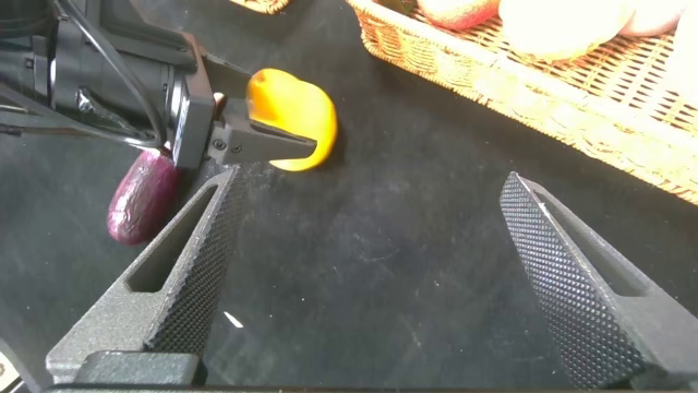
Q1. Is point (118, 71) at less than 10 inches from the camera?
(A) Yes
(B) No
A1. (A)

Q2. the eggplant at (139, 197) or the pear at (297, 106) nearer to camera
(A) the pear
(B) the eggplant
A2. (A)

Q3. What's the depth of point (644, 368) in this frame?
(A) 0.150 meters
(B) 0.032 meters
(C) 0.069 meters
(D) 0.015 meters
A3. (C)

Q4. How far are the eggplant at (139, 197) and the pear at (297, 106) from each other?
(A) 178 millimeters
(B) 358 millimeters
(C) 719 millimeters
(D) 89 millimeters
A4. (A)

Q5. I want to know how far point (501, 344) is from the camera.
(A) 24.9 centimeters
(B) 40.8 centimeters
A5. (A)

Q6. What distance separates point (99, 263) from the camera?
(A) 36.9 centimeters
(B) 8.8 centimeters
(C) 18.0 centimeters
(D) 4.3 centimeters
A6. (A)

